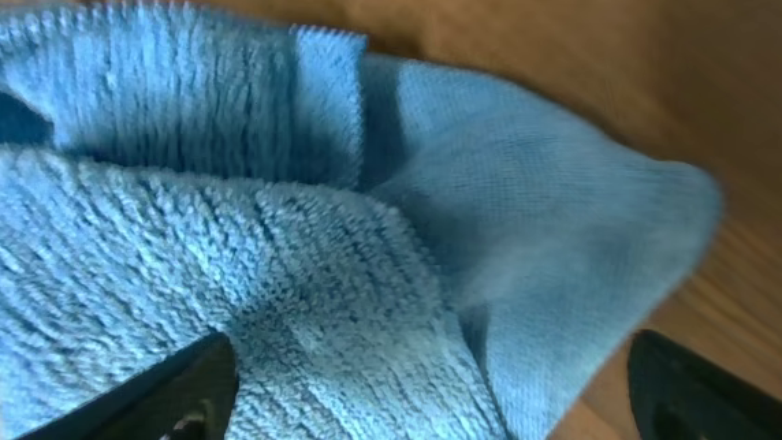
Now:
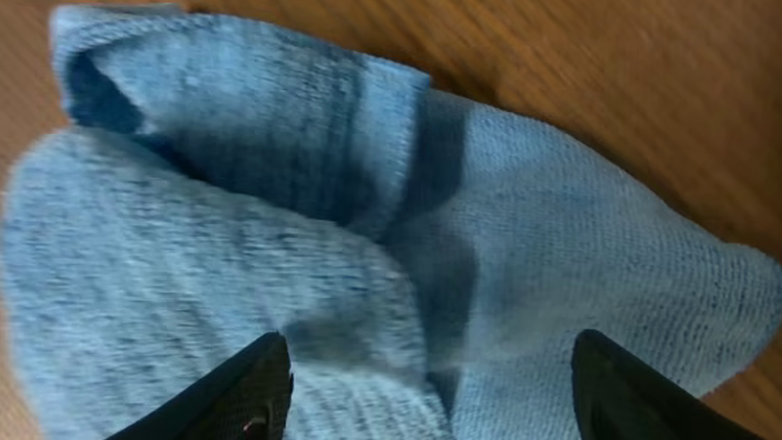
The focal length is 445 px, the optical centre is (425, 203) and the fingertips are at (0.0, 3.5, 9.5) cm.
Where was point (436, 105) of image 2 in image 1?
[374, 69]
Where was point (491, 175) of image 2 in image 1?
[439, 133]
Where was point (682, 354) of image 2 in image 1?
[637, 269]
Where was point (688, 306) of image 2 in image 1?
[638, 225]
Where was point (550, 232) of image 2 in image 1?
[507, 179]
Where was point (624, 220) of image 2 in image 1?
[572, 156]
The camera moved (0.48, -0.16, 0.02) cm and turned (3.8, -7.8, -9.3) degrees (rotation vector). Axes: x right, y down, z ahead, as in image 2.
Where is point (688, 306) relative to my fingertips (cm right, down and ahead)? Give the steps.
In image 1: (638, 225)
Lens distortion: small, but the parallax is too slight for a reliable depth
Depth ≈ 12.7 cm
Right of the camera = (x − centre x) × depth / focal length = (688 − 425) × 12.7 / 445 = 7.5 cm
Down from the camera = (y − centre y) × depth / focal length = (306 − 203) × 12.7 / 445 = 2.9 cm
From the fingertips = (right, down, depth) − fingertips = (7.5, 2.9, 12.7) − (0.0, 3.5, 9.5) = (7.5, -0.6, 3.2) cm
Between the fingers? no
